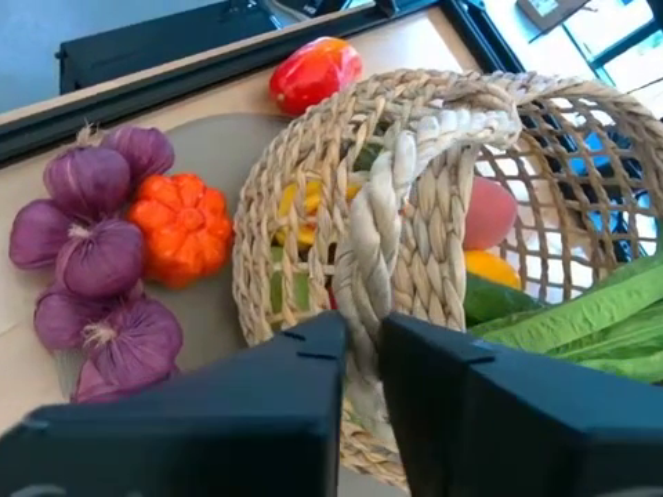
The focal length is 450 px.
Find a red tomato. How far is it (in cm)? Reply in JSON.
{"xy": [316, 72], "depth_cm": 41.2}
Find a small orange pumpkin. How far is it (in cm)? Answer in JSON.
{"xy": [183, 227], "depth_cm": 29.3}
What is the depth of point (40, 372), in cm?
27.8
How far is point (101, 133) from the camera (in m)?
0.332
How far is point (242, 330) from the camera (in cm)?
34.0
